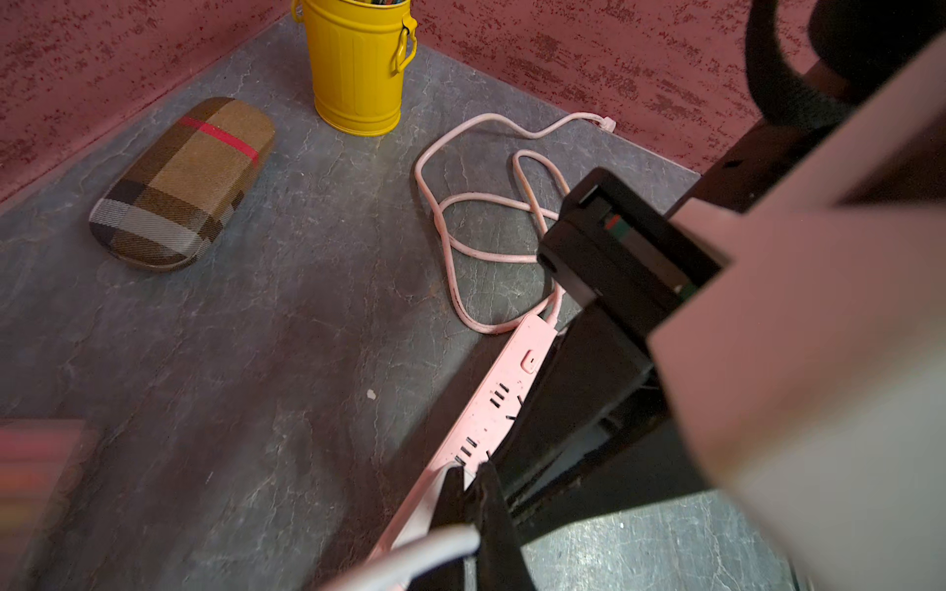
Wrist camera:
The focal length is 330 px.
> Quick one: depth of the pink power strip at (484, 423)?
Approx. 221 millimetres
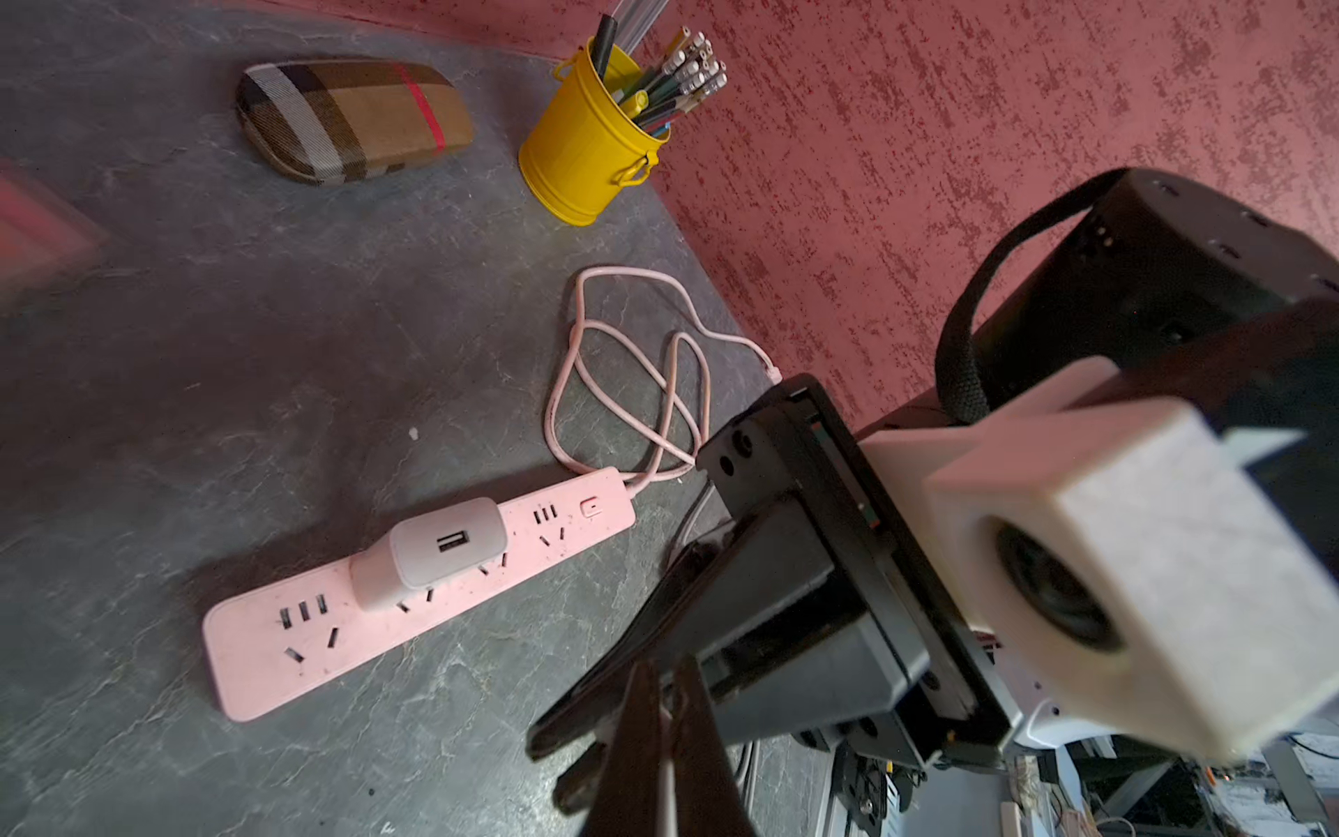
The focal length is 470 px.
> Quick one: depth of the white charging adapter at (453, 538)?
Approx. 196 millimetres
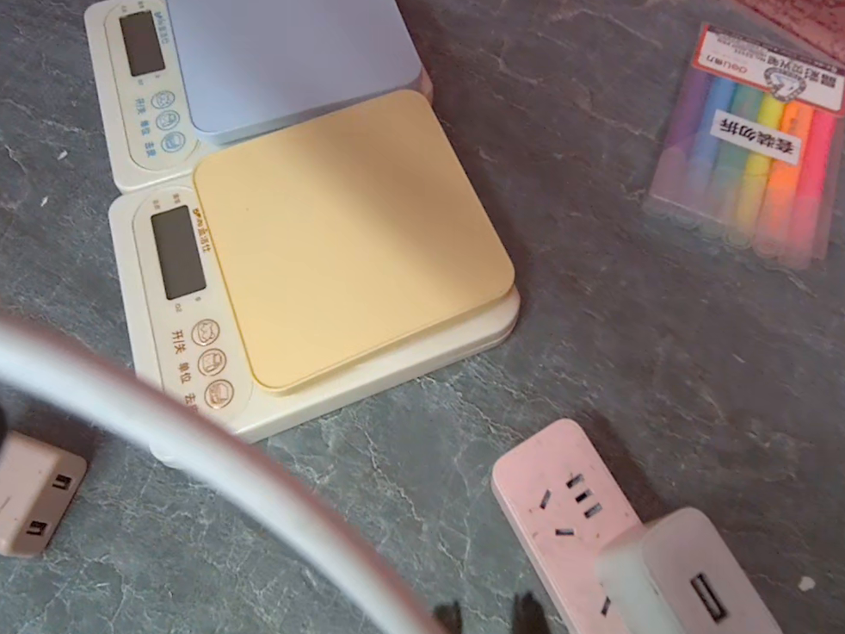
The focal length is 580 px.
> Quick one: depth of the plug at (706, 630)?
Approx. 167 millimetres
